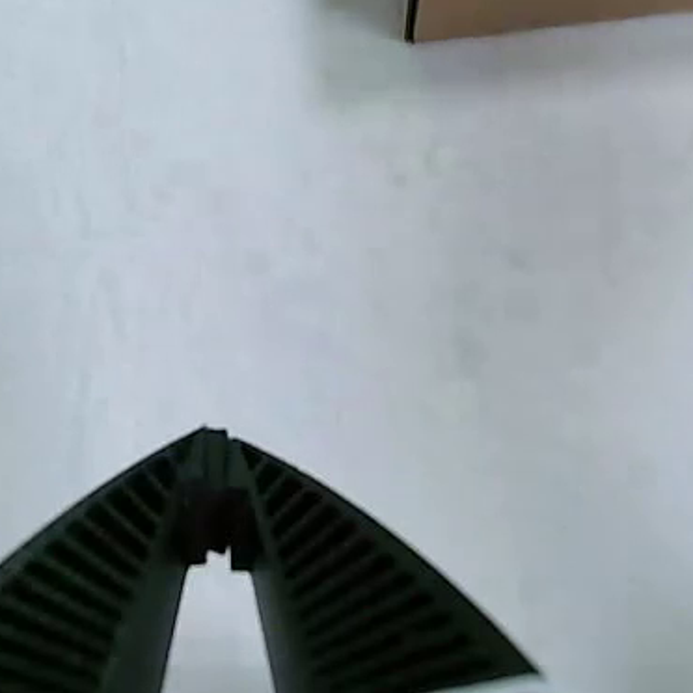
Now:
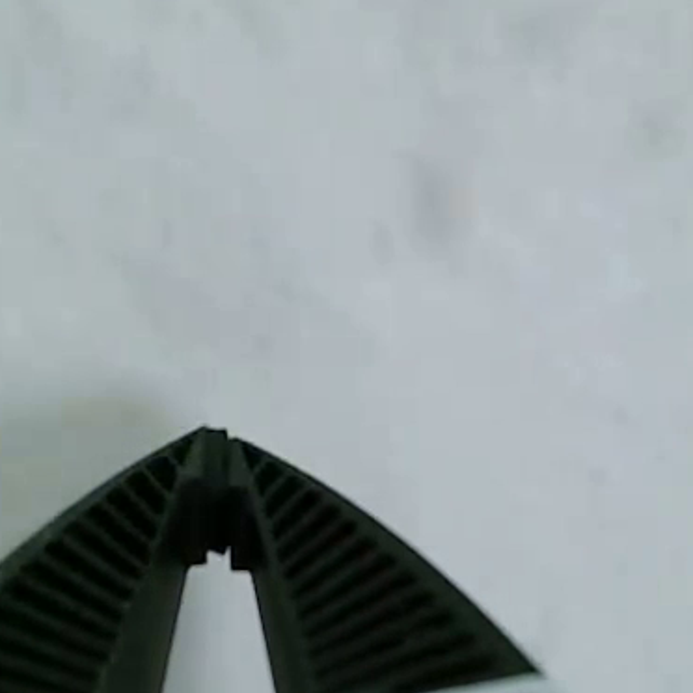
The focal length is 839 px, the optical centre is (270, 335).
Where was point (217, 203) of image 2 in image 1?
[350, 362]
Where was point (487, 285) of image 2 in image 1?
[494, 398]
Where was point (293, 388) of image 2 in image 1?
[395, 456]
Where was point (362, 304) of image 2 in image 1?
[429, 411]
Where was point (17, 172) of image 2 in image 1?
[247, 351]
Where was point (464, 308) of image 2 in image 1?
[483, 411]
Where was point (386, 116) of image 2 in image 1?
[436, 310]
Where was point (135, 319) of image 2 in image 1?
[312, 424]
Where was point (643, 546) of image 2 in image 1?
[581, 532]
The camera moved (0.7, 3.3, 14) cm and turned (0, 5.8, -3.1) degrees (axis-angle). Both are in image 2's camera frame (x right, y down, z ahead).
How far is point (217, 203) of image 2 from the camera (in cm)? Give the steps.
Match in image 1: (350, 362)
Lens distortion: small
Without the rotation = (350, 362) rotated by (0, -5.8, 3.1) degrees = (263, 364)
Shift in y = 364 - 203 = 161 px
Pixels from centre = 364 - 335 = 29 px
Depth = (focal length × move down - pixels from centre × move ahead) / shift = (839 × 3.3 - 29 × 14) / 161 = (2768.7 - 406) / 161 = 2362.7 / 161 = 14.7 cm
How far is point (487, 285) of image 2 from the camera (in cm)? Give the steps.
Match in image 1: (494, 398)
Lens distortion: small
Without the rotation = (494, 398) rotated by (0, -5.8, 3.1) degrees = (402, 406)
Shift in y = 406 - 285 = 121 px
Pixels from centre = 406 - 335 = 71 px
Depth = (focal length × move down - pixels from centre × move ahead) / shift = (839 × 3.3 - 71 × 14) / 121 = (2768.7 - 994) / 121 = 1774.7 / 121 = 14.7 cm
